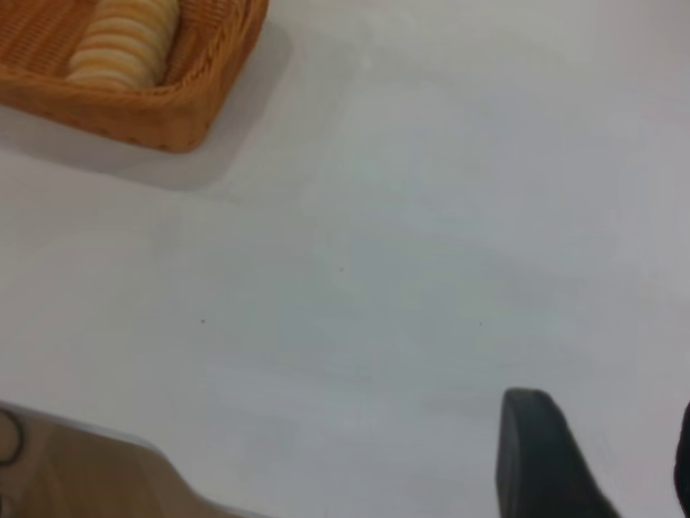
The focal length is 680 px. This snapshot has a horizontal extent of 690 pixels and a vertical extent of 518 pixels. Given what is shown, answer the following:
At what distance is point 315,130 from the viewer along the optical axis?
55.8 centimetres

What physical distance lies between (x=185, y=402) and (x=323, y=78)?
304mm

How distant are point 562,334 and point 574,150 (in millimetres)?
171

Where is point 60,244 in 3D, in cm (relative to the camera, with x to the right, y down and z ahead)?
(-20.2, -1.0, 48.8)

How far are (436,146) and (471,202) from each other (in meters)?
0.06

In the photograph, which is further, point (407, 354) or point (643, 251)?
point (643, 251)

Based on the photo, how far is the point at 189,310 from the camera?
1.531 feet

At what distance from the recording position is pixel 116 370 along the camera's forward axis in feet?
1.45

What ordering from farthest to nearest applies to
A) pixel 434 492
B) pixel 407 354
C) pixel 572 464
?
1. pixel 407 354
2. pixel 434 492
3. pixel 572 464

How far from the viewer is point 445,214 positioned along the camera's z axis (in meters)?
0.52

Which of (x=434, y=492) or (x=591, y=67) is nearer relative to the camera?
(x=434, y=492)

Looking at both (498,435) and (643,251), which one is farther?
(643,251)

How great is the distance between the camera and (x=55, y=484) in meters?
1.18

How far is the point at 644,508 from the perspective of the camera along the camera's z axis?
41.5 centimetres

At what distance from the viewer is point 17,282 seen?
18.54 inches

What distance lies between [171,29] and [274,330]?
0.915 feet

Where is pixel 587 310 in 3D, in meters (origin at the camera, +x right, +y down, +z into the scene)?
(0.171, 0.037, 0.485)

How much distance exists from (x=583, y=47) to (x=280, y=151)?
0.30 m

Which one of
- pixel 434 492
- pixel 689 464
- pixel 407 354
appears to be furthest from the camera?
pixel 407 354

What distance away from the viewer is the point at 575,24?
64.5cm

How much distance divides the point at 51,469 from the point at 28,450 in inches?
2.18

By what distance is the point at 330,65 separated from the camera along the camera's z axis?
59.8cm

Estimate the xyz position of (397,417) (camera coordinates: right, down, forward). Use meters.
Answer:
(0.033, 0.101, 0.436)
